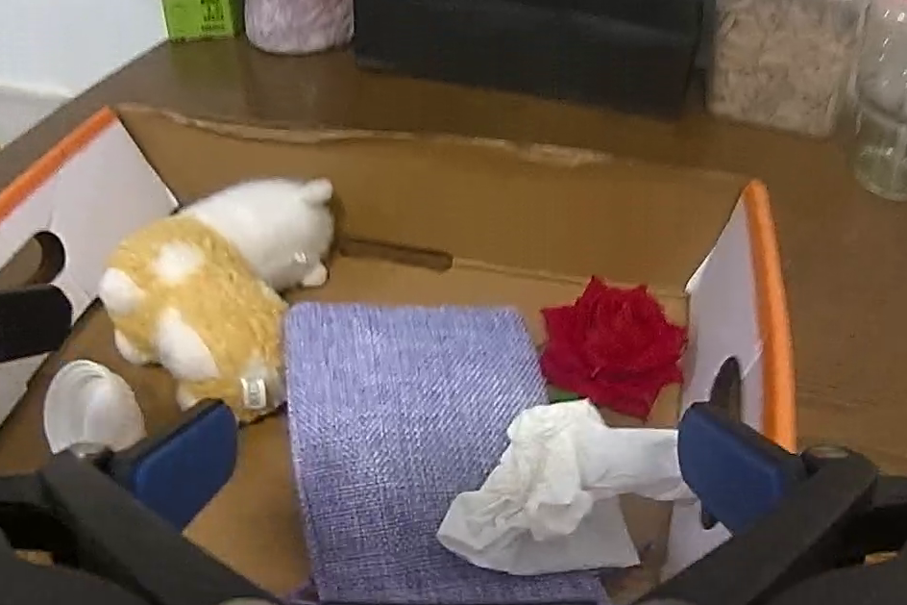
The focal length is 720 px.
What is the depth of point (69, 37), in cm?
83.9
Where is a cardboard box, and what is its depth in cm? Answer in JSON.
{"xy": [765, 274], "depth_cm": 23.8}
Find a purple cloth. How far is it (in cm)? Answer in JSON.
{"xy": [411, 410], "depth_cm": 24.8}
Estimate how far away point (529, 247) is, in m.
0.336
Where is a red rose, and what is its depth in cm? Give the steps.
Pixel: (614, 342)
Edges: (541, 311), (682, 372)
Size in pixels = √((682 - 541)² + (372 - 311)²) = 154 px
Physical size ≈ 6.3 cm
Distance from the camera = focal length × physical size / size in pixels = 720 × 6.3 / 154 = 29.5 cm
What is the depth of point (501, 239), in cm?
33.8
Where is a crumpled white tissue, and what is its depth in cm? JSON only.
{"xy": [554, 491], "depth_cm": 21.1}
